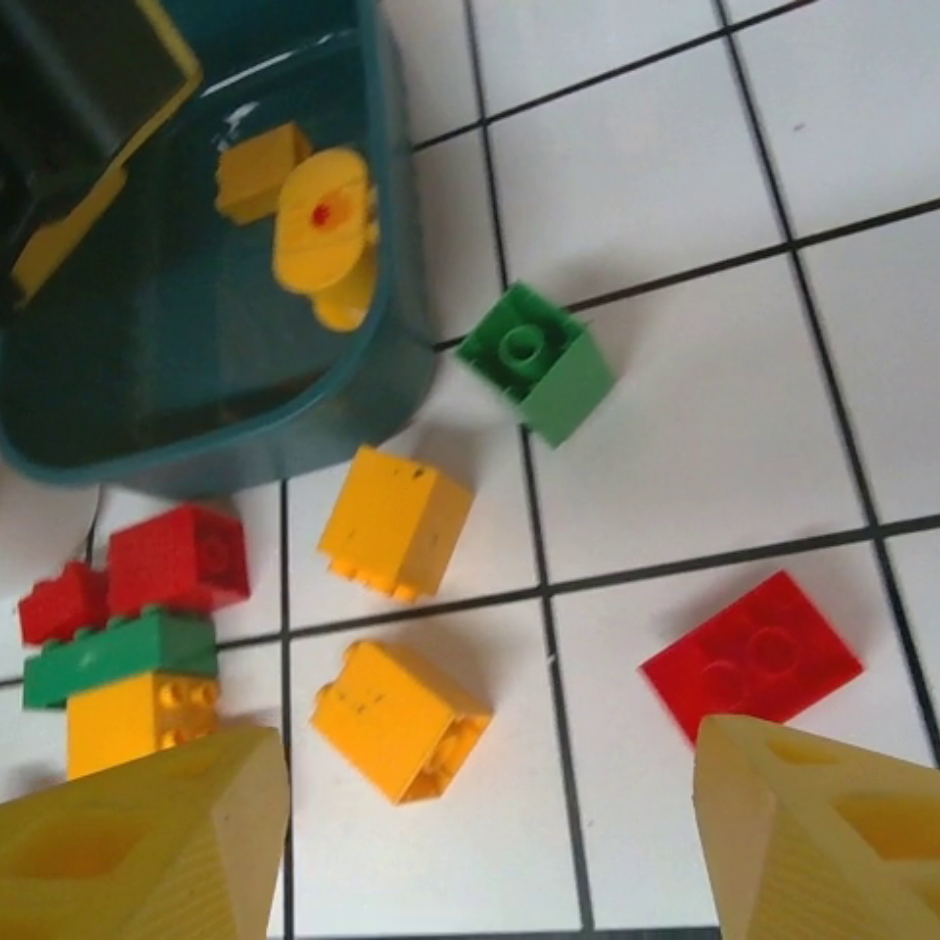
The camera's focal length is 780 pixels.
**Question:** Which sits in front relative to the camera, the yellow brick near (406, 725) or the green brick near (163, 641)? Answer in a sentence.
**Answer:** The closer one is the yellow brick.

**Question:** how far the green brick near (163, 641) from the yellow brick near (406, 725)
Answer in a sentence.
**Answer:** The distance is about 10.0 cm.

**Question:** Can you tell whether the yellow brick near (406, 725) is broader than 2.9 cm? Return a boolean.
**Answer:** True

